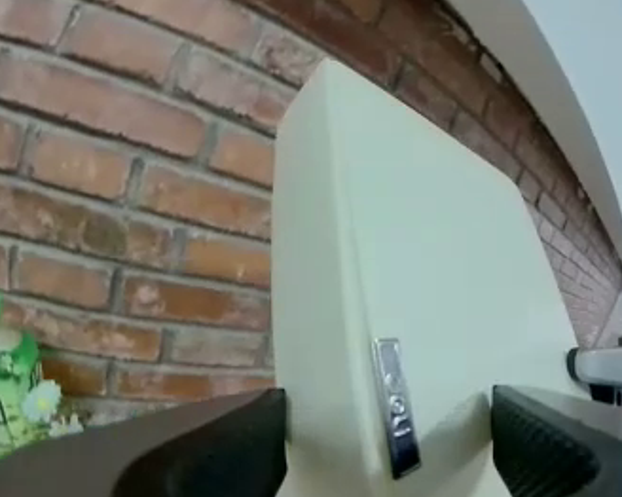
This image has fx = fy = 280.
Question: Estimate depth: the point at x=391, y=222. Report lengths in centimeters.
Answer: 9.4 centimeters.

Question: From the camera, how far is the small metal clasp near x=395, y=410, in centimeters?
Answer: 6.8 centimeters.

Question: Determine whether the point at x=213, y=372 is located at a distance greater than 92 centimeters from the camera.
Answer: No.

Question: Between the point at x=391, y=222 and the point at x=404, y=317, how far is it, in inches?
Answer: 1.3 inches.

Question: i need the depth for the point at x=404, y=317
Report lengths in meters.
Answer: 0.082 meters.

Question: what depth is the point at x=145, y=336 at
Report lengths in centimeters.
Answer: 32.8 centimeters.

